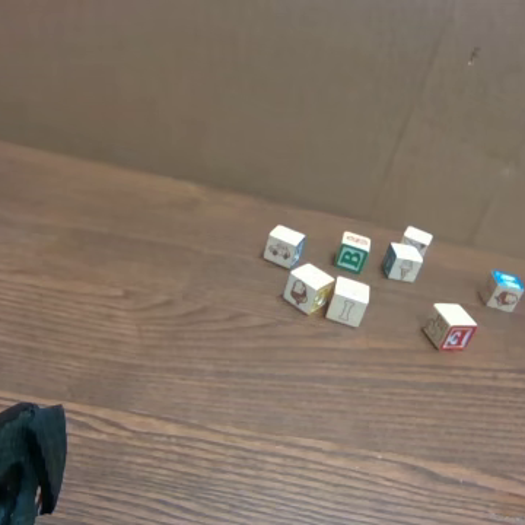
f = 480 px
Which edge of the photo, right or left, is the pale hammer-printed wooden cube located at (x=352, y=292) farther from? left
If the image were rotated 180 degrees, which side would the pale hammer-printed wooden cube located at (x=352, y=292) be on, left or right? left
